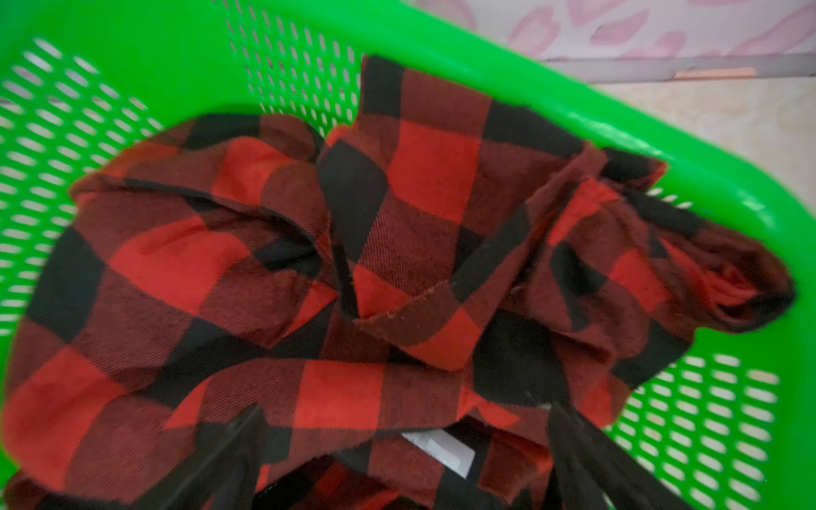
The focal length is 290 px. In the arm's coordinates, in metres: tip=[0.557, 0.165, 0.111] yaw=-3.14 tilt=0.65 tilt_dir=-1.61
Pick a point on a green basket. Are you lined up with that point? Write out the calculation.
Green basket: pixel (662, 146)
Where the gripper would land, going straight down: (400, 393)
Gap right in the picture ~ 0.102 m
Gap up in the picture ~ 0.092 m
Picture right, in the arm's axes = (cos(yaw), sin(yaw)) = (cos(-3.14), sin(-3.14)) = (-1.000, -0.002)
Picture up, in the arm's axes = (-sin(yaw), cos(yaw)) = (0.002, -1.000)
Move = gap right * picture right + gap up * picture up = 0.102 * (-1.000, -0.002) + 0.092 * (0.002, -1.000) = (-0.102, -0.092) m
Goal = tip + move = (0.557, 0.165) + (-0.102, -0.092) = (0.455, 0.073) m
Distance to move = sqrt((-0.102)**2 + (-0.092)**2) = 0.137 m
Lined up (within 0.02 m)? 0.137 >= 0.02, so no
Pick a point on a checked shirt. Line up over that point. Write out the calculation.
Checked shirt: pixel (397, 220)
Where the gripper would land, going straight down: (400, 393)
Gap right in the picture ~ -0.002 m
Gap up in the picture ~ 0.065 m
Picture right, in the arm's axes = (cos(yaw), sin(yaw)) = (cos(-3.14), sin(-3.14)) = (-1.000, -0.002)
Picture up, in the arm's axes = (-sin(yaw), cos(yaw)) = (0.002, -1.000)
Move = gap right * picture right + gap up * picture up = -0.002 * (-1.000, -0.002) + 0.065 * (0.002, -1.000) = (0.002, -0.065) m
Goal = tip + move = (0.557, 0.165) + (0.002, -0.065) = (0.559, 0.100) m
Distance to move = sqrt(0.002**2 + (-0.065)**2) = 0.065 m
Lined up before the move (within 0.02 m)? 0.065 >= 0.02, so no
